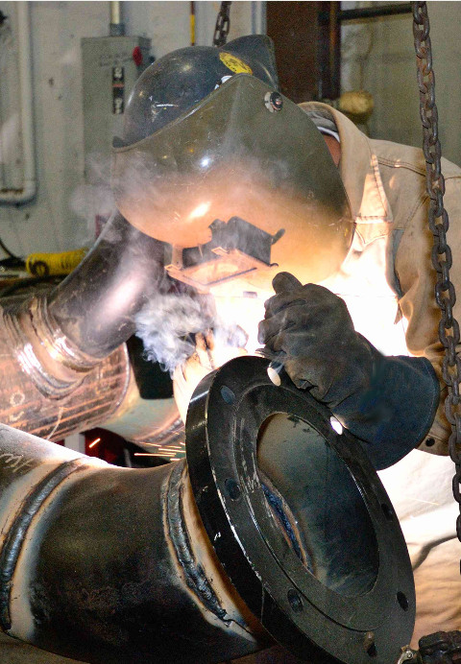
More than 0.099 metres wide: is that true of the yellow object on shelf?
no
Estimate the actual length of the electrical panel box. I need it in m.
0.41 metres
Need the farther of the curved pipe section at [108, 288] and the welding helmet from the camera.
the curved pipe section
